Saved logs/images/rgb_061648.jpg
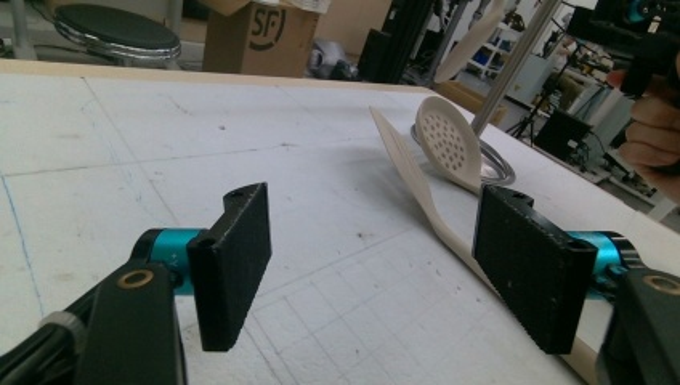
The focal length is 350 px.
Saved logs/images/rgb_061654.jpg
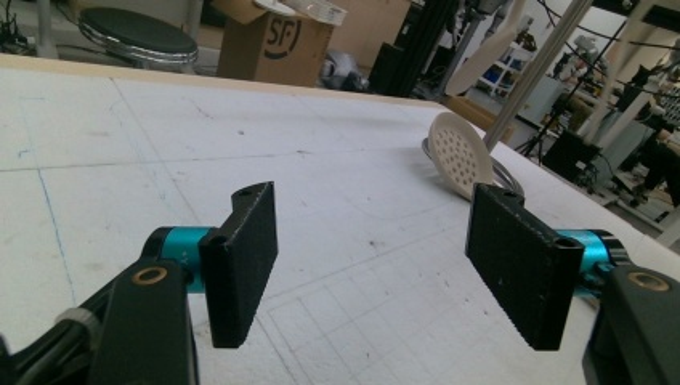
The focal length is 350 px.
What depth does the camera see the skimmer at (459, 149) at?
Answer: About 403 millimeters
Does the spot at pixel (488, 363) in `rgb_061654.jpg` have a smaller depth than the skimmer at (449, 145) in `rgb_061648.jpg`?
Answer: Yep
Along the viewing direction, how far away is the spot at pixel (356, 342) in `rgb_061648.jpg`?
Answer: About 174 millimeters
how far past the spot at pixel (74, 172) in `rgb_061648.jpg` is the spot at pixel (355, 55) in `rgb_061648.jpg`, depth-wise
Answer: About 3110 millimeters
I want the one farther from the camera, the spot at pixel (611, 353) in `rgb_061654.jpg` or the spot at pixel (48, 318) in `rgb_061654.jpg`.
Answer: The spot at pixel (48, 318) in `rgb_061654.jpg`
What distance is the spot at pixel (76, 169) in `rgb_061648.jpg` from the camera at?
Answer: About 204 millimeters
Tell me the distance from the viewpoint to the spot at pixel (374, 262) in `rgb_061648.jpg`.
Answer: About 227 millimeters
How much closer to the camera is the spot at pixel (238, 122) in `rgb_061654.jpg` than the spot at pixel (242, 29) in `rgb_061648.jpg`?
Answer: 1269 millimeters
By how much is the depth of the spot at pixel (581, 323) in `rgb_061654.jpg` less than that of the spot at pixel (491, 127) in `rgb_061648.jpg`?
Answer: 374 millimeters
